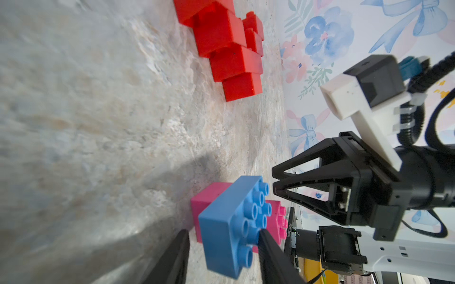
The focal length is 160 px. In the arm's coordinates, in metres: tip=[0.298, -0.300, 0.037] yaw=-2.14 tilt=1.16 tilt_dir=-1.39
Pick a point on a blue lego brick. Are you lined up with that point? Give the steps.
Blue lego brick: at (233, 220)
Spot straight below the gripper: (224, 234)
Error right in the image: about -0.013 m (as if seen from straight overhead; perspective puts the point's pixel right of the landing spot)
Error up in the image: about 0.011 m
Image right, in the arm's axes = (cos(yaw), sin(yaw)) = (cos(-2.14), sin(-2.14)) = (-0.539, -0.842)
Image up, in the arm's axes = (-sin(yaw), cos(yaw)) = (0.842, -0.539)
Move = error right * image right + error up * image up = -0.013 * (-0.539, -0.842) + 0.011 * (0.842, -0.539) = (0.016, 0.005) m
Goal = tip + move = (0.298, -0.300) + (0.016, 0.005) = (0.314, -0.295) m
Distance to move = sqrt(0.016^2 + 0.005^2) = 0.017 m
Lined up (within 0.02 m)? 0.017 < 0.02, so yes
